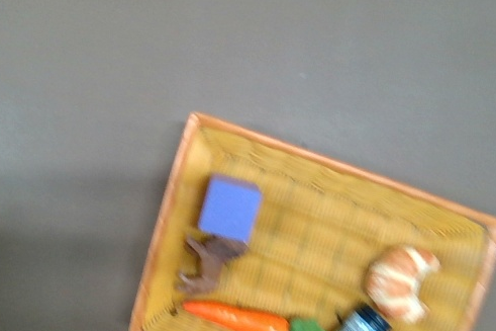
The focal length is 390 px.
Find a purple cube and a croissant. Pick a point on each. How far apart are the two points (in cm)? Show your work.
Purple cube: pixel (232, 198), depth ~ 44.1 cm
Croissant: pixel (394, 278), depth ~ 47.4 cm
Difference across the image ~ 21.9 cm
Depth difference = 47.4 - 44.1 = 3.3 cm
Straight-line distance = sqrt(difference across the image**2 + depth difference**2) = sqrt(21.9**2 + 3.3**2) = 22.1 cm
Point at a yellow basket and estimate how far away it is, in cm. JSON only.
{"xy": [331, 214], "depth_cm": 50.3}
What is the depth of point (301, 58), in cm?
48.5
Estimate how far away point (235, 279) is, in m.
0.52
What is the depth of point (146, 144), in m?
0.50
